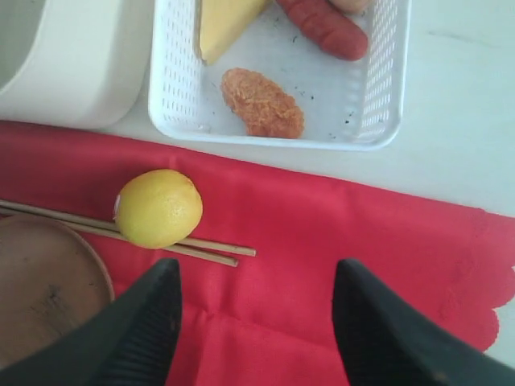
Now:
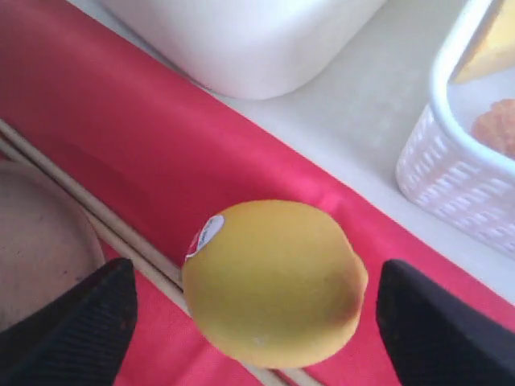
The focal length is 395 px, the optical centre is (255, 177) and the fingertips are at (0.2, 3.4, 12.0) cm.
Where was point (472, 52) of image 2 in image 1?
[200, 51]
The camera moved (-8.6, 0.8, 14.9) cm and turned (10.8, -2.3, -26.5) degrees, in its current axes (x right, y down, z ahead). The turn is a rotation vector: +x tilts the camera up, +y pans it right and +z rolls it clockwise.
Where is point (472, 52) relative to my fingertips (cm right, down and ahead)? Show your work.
Same point in image 1: (200, 51)
Lens distortion: small
Without the rotation = (200, 51) rotated by (-10.8, 2.3, 26.5) degrees = (260, 120)
Parallax in x = 260 - 472 = -212 px
Pixels from centre = 260 - 255 = 5 px
Depth = (focal length · move right - pixels from centre · move ahead) / parallax = (395 · (-8.6) - 5 · 14.9) / (-212) = (-3397 - 74.5) / (-212) = -3471.5 / (-212) = 16.4 cm
Right of the camera = (x - centre x) · depth / focal length = (472 - 255) · 16.4 / 395 = 9.0 cm
Down from the camera = (y - centre y) · depth / focal length = (52 - 177) · 16.4 / 395 = -5.2 cm
Offset = (right, down, depth) - fingertips = (9.0, -5.2, 16.4) - (0.2, 3.4, 12.0) = (8.8, -8.6, 4.4) cm
Between the fingers? no
